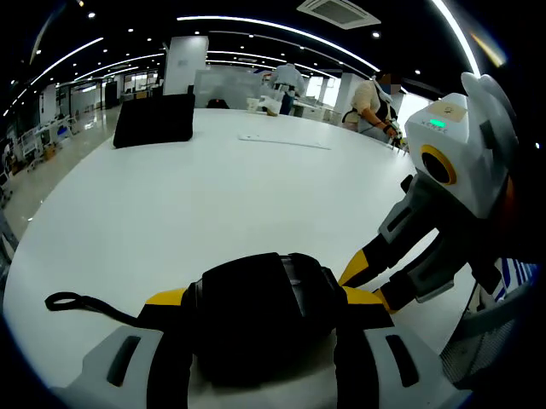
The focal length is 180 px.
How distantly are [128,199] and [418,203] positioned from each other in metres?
0.345

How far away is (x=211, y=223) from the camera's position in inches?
8.47

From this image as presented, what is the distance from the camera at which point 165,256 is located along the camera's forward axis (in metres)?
0.163

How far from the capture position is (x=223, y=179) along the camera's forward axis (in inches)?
11.90

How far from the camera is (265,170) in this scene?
0.355 meters

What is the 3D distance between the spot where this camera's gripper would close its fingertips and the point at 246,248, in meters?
0.087

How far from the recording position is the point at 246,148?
44.0 cm

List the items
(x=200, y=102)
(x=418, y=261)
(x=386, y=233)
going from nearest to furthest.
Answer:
1. (x=418, y=261)
2. (x=386, y=233)
3. (x=200, y=102)

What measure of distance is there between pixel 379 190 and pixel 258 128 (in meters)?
0.478

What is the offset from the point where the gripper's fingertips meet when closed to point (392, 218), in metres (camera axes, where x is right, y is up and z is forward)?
(0.092, 0.050, 0.002)

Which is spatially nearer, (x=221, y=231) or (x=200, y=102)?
(x=221, y=231)

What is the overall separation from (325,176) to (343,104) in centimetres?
571.2

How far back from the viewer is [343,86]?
4.433 m

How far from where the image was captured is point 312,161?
45.2cm

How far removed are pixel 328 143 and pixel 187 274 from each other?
2.209 ft

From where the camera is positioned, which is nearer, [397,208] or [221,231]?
[397,208]

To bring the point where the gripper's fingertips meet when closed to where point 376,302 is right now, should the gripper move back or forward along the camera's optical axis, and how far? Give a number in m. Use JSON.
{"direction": "back", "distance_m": 0.039}

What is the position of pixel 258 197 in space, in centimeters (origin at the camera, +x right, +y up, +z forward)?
(-1.8, 1.7, 27.9)

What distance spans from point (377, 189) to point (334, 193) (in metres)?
0.162

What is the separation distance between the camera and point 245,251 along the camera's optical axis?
19.2 cm

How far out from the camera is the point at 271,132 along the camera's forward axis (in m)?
0.614

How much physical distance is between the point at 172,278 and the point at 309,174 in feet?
1.070

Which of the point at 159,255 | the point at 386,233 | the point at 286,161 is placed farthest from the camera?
the point at 286,161

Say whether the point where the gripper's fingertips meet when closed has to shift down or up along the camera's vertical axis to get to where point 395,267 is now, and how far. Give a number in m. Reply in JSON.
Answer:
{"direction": "down", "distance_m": 0.026}

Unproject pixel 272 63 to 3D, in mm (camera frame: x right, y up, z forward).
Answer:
(77, 4886, 4675)

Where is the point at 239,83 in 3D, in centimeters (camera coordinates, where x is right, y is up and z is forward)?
(-20.8, 83.9, 99.2)
